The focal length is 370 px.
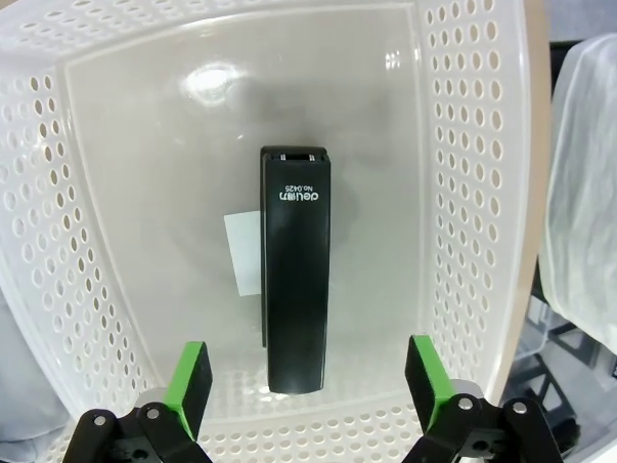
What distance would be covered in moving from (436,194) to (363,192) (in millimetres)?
39

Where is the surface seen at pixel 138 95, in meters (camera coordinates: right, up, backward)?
(-0.083, 0.067, -0.161)

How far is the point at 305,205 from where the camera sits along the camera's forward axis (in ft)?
0.500

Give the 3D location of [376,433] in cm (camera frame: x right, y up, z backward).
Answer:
(4.7, -14.1, -23.0)

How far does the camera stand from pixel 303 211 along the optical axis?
15.3 centimetres

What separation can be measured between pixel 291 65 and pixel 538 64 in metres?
0.146

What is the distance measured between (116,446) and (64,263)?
110 millimetres

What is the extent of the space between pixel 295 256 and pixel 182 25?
0.400 ft

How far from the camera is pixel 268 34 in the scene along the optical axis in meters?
0.158

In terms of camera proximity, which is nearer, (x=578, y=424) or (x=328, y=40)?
(x=328, y=40)

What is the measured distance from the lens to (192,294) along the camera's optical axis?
0.203 metres

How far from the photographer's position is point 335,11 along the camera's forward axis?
0.158 metres

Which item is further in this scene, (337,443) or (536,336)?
(536,336)

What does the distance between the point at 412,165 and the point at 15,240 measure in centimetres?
19.5

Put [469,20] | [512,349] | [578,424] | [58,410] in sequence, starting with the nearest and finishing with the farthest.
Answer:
[469,20], [58,410], [512,349], [578,424]

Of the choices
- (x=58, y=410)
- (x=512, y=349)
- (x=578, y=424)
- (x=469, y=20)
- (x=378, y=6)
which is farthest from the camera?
(x=578, y=424)

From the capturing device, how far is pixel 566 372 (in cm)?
132.6

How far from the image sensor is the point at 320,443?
23.0 centimetres

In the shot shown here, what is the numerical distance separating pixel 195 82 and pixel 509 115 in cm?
13.8

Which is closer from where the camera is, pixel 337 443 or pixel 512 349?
pixel 337 443

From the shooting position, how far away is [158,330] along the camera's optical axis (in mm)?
209

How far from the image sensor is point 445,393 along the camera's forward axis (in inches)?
3.77

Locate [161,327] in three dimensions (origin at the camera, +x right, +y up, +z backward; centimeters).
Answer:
(-9.0, -5.8, -20.9)
